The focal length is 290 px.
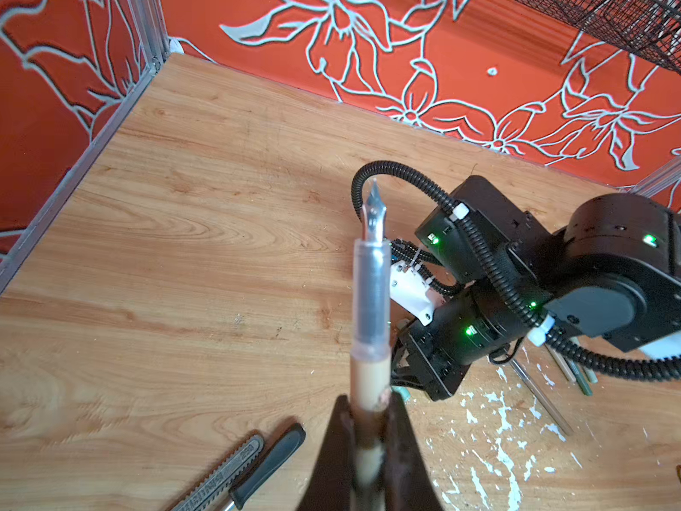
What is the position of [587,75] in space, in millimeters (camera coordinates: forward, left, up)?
(526, -494, 336)

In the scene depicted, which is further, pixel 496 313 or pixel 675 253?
pixel 496 313

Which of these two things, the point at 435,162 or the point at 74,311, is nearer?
the point at 74,311

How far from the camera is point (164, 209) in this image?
39.7 centimetres

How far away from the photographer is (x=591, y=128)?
2.017 feet

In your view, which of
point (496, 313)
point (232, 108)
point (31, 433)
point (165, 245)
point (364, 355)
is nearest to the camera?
point (364, 355)

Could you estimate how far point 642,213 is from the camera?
15.8 cm

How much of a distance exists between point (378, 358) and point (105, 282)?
374mm

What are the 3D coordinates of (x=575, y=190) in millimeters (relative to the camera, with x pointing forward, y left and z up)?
(657, -577, 149)

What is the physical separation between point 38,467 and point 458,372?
0.363 meters

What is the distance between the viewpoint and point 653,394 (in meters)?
0.432

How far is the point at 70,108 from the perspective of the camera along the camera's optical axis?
41.8 cm

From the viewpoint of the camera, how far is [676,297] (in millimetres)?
135

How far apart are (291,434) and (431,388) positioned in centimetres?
14.4

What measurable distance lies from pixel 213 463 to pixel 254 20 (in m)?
0.621

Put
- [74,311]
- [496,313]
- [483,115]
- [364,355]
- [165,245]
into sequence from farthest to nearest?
[483,115] > [165,245] > [74,311] > [496,313] > [364,355]

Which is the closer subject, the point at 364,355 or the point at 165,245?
the point at 364,355

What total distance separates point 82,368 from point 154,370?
6.0cm

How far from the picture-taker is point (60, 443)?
0.275m

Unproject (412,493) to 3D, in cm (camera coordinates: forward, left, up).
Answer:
(6.1, -1.5, -4.6)

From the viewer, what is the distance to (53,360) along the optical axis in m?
0.301

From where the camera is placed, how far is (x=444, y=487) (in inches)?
12.47

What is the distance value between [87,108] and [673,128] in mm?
1148
